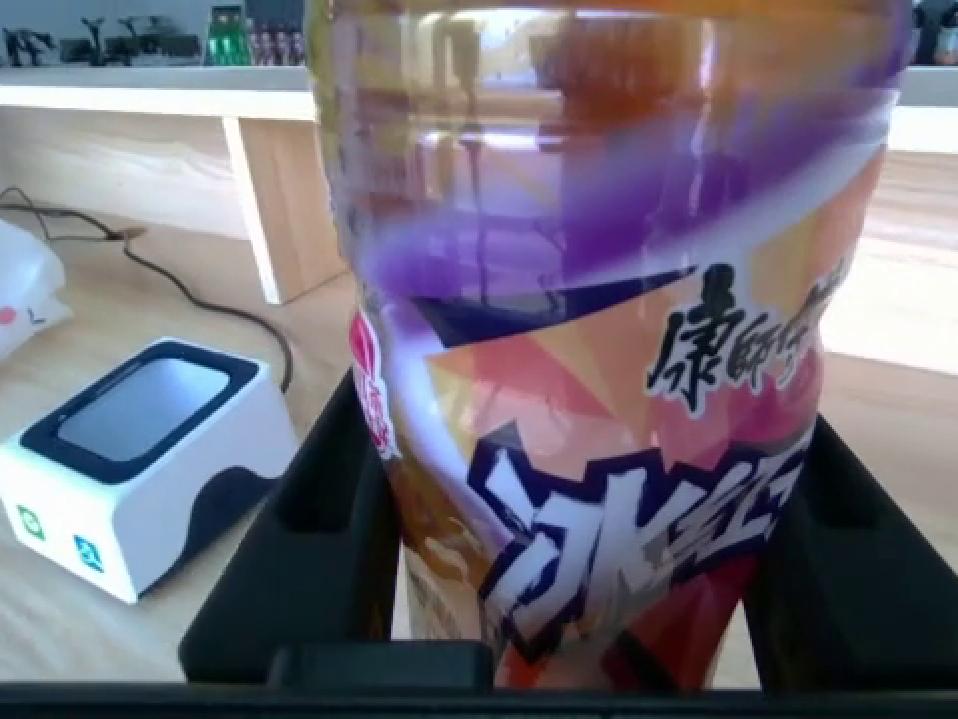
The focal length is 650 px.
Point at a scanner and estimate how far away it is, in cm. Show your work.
Pixel: (144, 466)
Edge pixels: (28, 548), (274, 384)
Span in the image = sqrt((274 - 28)**2 + (548 - 384)**2) = 296 px
True span ~ 14.2 cm
Distance = focal length * true span / span in the image = 650 * 14.2 / 296 = 31.2 cm
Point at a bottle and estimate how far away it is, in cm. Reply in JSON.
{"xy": [613, 340], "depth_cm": 6.4}
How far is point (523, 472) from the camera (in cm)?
7.2
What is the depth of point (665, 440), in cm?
6.9
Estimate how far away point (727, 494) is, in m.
0.076
